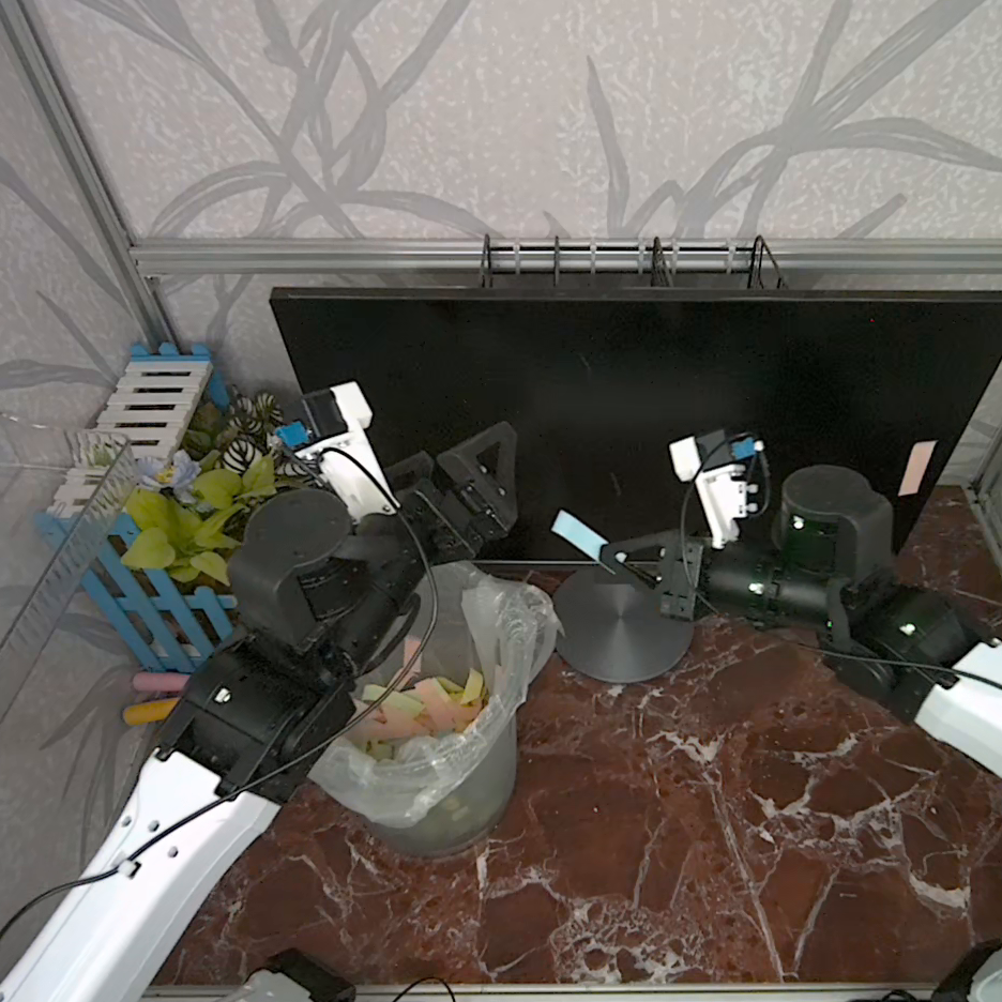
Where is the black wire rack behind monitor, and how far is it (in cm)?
(498, 258), 95.8 cm
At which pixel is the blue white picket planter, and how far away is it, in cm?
(151, 408), 95.7 cm
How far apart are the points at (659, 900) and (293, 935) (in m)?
0.385
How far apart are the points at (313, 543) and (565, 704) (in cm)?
61.7
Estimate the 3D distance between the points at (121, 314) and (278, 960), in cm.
77.6
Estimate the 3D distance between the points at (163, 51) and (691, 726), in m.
0.939
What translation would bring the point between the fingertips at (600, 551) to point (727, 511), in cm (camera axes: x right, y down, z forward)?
9.8, -3.2, -4.5
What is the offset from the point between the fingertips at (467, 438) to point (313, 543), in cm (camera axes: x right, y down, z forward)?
-5.8, 8.2, -18.1
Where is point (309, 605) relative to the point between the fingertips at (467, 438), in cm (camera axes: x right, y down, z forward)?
-6.4, 11.7, -16.8
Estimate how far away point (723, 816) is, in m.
0.899
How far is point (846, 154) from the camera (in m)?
0.899
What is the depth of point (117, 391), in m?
0.960
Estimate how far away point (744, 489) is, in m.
0.617
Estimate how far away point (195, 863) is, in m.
0.415
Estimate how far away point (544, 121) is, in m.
0.866
